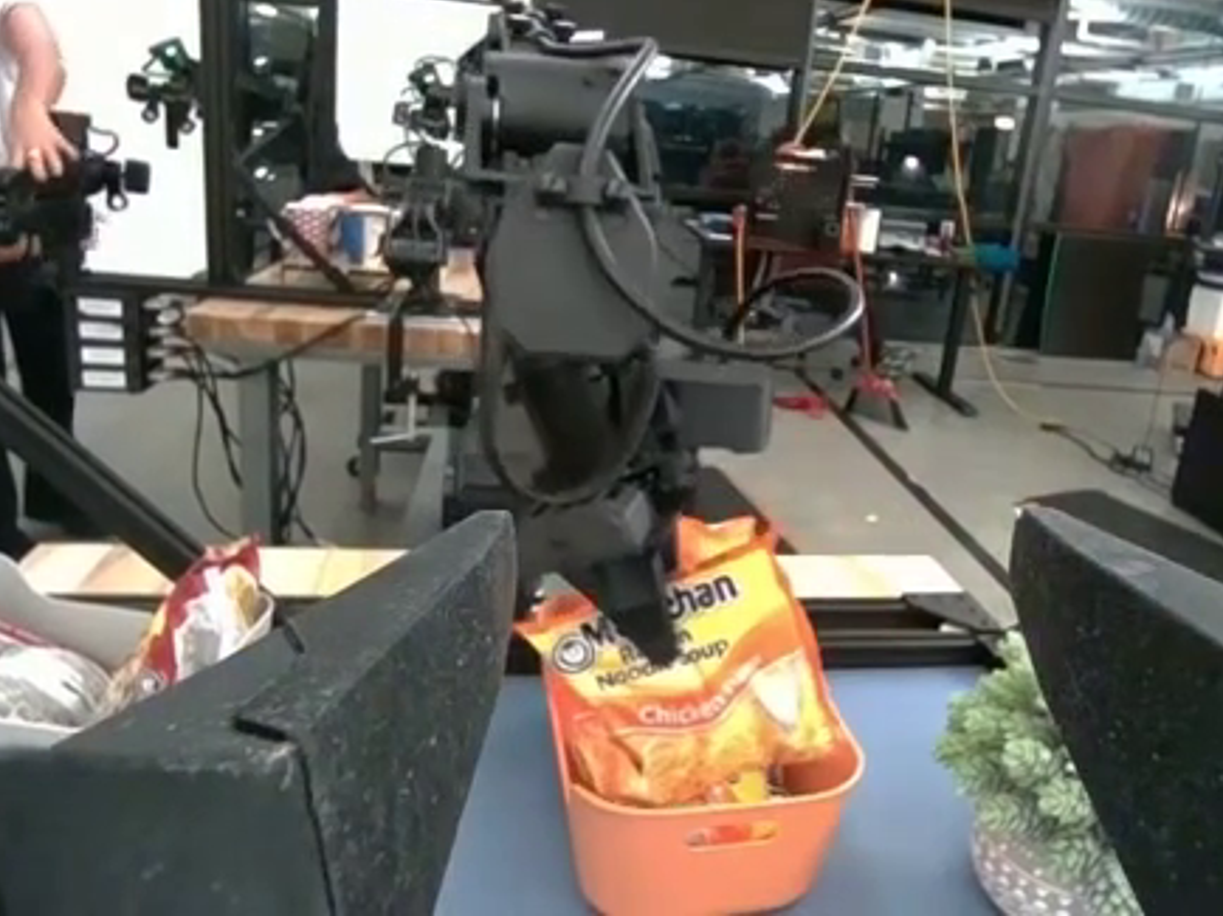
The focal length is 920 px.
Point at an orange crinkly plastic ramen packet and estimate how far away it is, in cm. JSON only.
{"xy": [669, 731], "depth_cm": 42.1}
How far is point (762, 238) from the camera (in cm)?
407.4
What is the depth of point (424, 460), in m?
2.810
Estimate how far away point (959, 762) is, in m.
0.450
